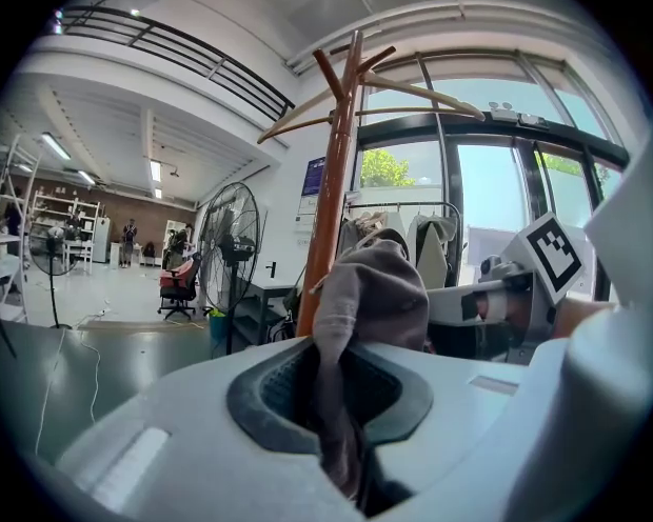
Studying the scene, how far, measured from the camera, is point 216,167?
2574mm

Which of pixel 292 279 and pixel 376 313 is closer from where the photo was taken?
pixel 376 313

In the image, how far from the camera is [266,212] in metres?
2.037

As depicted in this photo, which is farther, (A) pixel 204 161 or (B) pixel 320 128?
(A) pixel 204 161

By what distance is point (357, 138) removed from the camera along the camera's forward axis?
1606mm

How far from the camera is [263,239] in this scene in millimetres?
2006

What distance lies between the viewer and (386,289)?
0.107m

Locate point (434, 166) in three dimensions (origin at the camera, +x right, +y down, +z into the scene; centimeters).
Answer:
(102.1, -89.1, 120.7)

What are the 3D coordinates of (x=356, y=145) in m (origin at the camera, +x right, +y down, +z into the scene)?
(0.353, -1.344, 1.598)

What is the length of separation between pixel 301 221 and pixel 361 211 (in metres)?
0.623

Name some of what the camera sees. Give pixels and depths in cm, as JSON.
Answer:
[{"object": "rack", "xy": [334, 182], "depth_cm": 18.0}]

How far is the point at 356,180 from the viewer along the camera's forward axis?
1.611 metres

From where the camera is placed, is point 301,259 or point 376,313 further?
point 301,259

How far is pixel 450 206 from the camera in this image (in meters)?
0.814

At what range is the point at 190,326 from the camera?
65.01 inches

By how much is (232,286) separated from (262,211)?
1431 millimetres

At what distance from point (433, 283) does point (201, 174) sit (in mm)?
4393

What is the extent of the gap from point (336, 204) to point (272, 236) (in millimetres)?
1856
